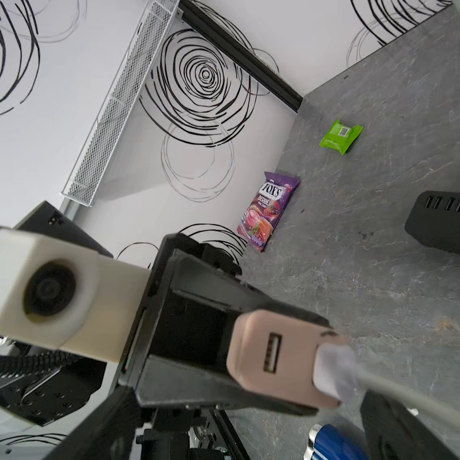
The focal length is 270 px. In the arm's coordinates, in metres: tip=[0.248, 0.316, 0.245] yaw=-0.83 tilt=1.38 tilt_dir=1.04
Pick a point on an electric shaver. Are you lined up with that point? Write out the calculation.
Electric shaver: at (337, 459)
Spot straight below the gripper: (253, 397)
Gap right in the image: about -0.146 m (as if seen from straight overhead; perspective puts the point's pixel right of the landing spot)
Gap up in the image: about 0.010 m (as if seen from straight overhead; perspective puts the point's pixel below the landing spot)
Image right, in the arm's axes = (cos(yaw), sin(yaw)) = (cos(-0.83), sin(-0.83)) = (0.675, -0.738)
Image up, in the arm's axes = (-sin(yaw), cos(yaw)) = (0.738, 0.675)
Move = gap right * image right + gap up * image up = -0.146 * (0.675, -0.738) + 0.010 * (0.738, 0.675) = (-0.091, 0.114) m
New position = tip + move = (0.248, 0.316) + (-0.091, 0.114) = (0.157, 0.430) m
Length of the move = sqrt((-0.091)^2 + 0.114^2) = 0.146 m
Lined up (within 0.02 m)? 0.146 >= 0.02, so no
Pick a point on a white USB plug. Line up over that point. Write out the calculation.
White USB plug: at (332, 373)
Spot straight below the gripper: (253, 397)
Gap right in the image: about 0.020 m
Gap up in the image: about 0.006 m
Image right, in the arm's axes = (cos(yaw), sin(yaw)) = (cos(-0.83), sin(-0.83)) = (0.675, -0.738)
Image up, in the arm's axes = (-sin(yaw), cos(yaw)) = (0.738, 0.675)
Move = gap right * image right + gap up * image up = 0.020 * (0.675, -0.738) + 0.006 * (0.738, 0.675) = (0.018, -0.011) m
New position = tip + move = (0.248, 0.316) + (0.018, -0.011) = (0.266, 0.305) m
Length of the move = sqrt(0.018^2 + (-0.011)^2) = 0.021 m
Lined up before the move (within 0.02 m)? 0.021 >= 0.02, so no
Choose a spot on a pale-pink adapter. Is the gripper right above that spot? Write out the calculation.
Pale-pink adapter: at (274, 358)
Spot straight below the gripper: (253, 397)
Gap right in the image: about 0.012 m
Gap up in the image: about 0.010 m
Image right, in the arm's axes = (cos(yaw), sin(yaw)) = (cos(-0.83), sin(-0.83)) = (0.675, -0.738)
Image up, in the arm's axes = (-sin(yaw), cos(yaw)) = (0.738, 0.675)
Move = gap right * image right + gap up * image up = 0.012 * (0.675, -0.738) + 0.010 * (0.738, 0.675) = (0.015, -0.002) m
New position = tip + move = (0.248, 0.316) + (0.015, -0.002) = (0.263, 0.314) m
Length of the move = sqrt(0.015^2 + (-0.002)^2) = 0.015 m
Lined up (within 0.02 m)? 0.015 < 0.02, so yes
